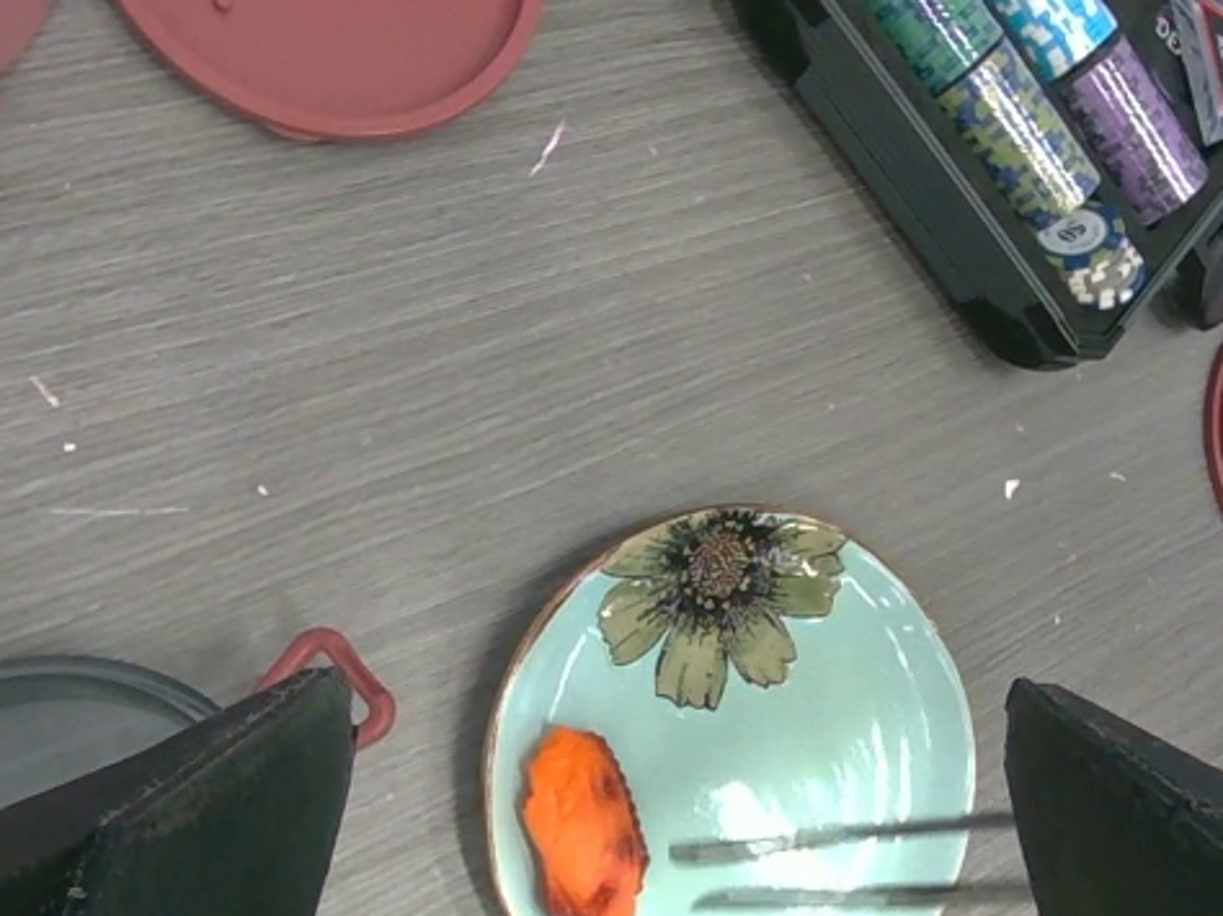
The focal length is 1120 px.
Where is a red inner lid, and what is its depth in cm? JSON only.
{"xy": [349, 55], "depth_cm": 36.7}
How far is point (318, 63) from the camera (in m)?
0.363
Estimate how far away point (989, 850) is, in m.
0.475
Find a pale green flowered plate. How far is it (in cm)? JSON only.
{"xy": [765, 692], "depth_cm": 42.3}
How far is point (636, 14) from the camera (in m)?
0.421
